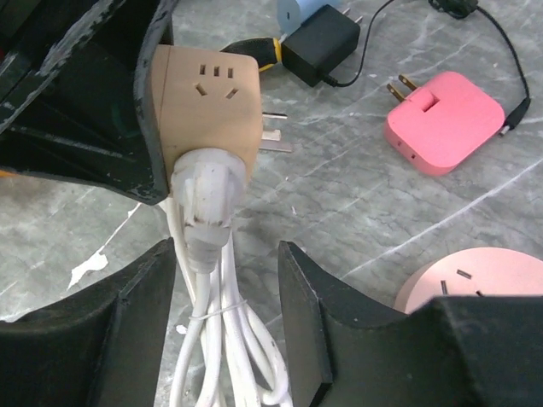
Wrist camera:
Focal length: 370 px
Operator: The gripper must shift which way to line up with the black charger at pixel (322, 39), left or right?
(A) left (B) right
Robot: (B)
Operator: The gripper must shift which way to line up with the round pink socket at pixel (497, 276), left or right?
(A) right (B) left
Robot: (A)
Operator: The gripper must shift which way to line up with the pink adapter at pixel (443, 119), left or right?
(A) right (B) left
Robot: (A)
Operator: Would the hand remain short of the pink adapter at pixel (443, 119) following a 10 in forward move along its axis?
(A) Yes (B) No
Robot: (B)
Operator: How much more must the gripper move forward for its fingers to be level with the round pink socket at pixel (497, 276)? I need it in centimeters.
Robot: 1.7 cm.
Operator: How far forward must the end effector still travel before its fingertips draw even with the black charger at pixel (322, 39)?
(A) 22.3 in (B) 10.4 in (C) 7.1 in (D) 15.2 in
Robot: (C)
